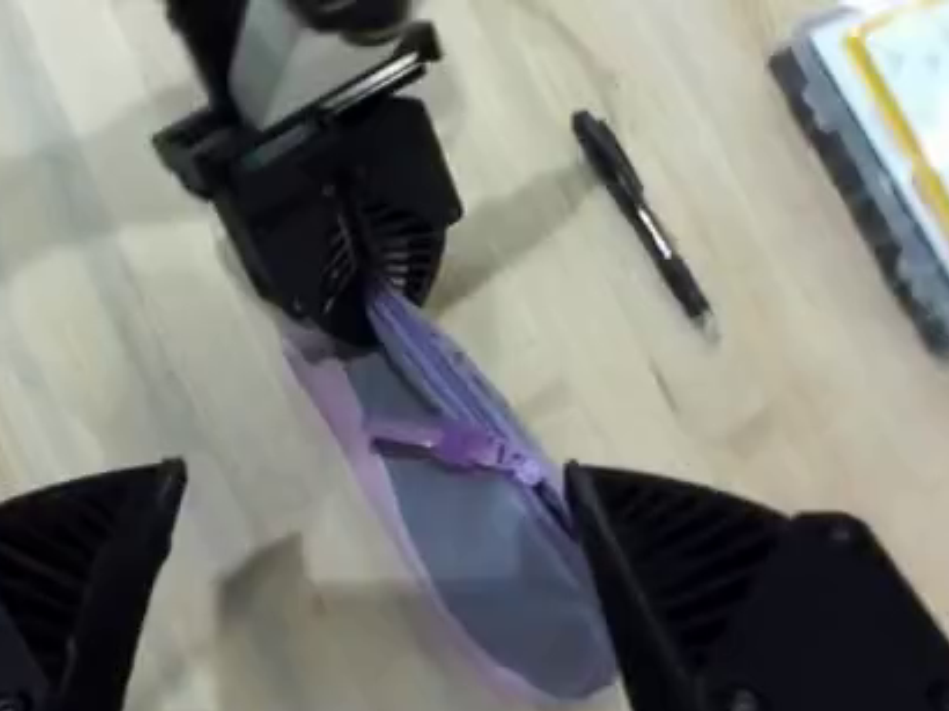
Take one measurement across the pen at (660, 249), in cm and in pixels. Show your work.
Physical span ≈ 14.3 cm
Edges: (580, 111), (714, 341)
Span in pixels = sqrt((714 - 580)^2 + (341 - 111)^2) = 266 px
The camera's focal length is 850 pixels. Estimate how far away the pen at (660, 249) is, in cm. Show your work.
Distance from the camera = focal length * physical span / span in pixels = 850 * 14.3 / 266 = 45.7 cm
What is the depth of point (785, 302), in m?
0.45
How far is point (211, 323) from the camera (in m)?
0.45
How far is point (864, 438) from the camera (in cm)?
44.2
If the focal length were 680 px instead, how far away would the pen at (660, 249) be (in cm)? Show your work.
Distance from the camera = focal length * physical span / span in pixels = 680 * 14.3 / 266 = 36.6 cm
